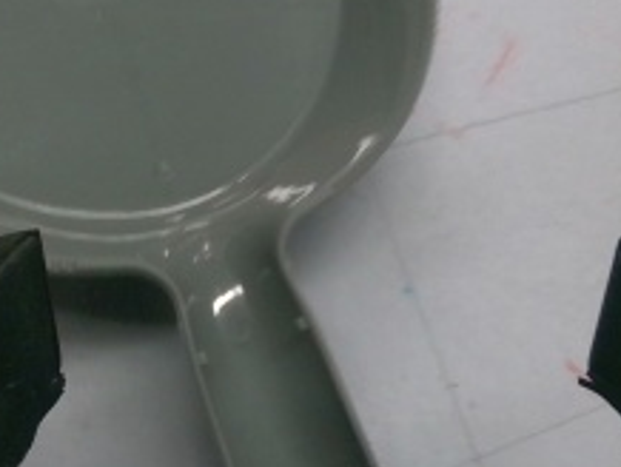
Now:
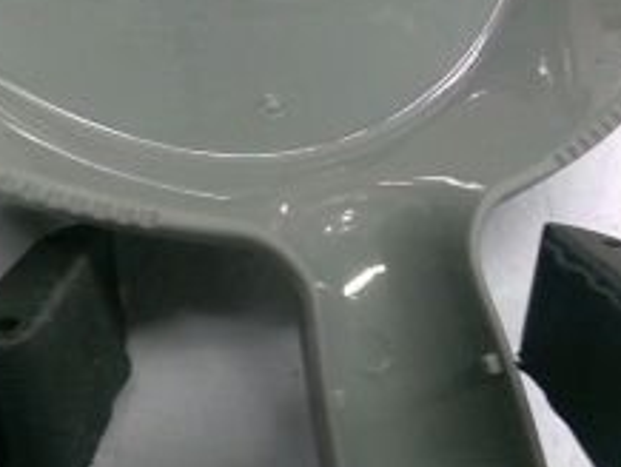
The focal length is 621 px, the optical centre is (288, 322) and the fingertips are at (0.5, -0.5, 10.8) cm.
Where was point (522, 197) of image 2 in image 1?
[354, 208]
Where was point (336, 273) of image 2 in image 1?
[202, 289]
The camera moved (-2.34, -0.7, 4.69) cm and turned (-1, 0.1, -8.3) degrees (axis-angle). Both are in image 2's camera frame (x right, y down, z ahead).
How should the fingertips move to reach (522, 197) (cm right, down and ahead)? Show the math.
Same point in image 1: (354, 208)
Lens distortion: small
With the camera's turn undone = (354, 208) rotated by (1, -0.1, 8.3) degrees = (370, 208)
Shift in x = 370 - 522 = -152 px
Pixels from centre = 370 - 288 = 82 px
Depth = (focal length * move right - pixels from centre * move ahead) / shift = (621 * (-2.34) - 82 * 4.69) / (-152) = (-1453.14 - 384.58) / (-152) = -1837.72 / (-152) = 12.1 cm
Right of the camera = (x - centre x) * depth / focal length = (522 - 288) * 12.1 / 621 = 4.6 cm
Down from the camera = (y - centre y) * depth / focal length = (197 - 322) * 12.1 / 621 = -2.4 cm
Offset = (right, down, depth) - fingertips = (4.6, -2.4, 12.1) - (0.5, -0.5, 10.8) = (4.1, -1.9, 1.3) cm
Between the fingers? no
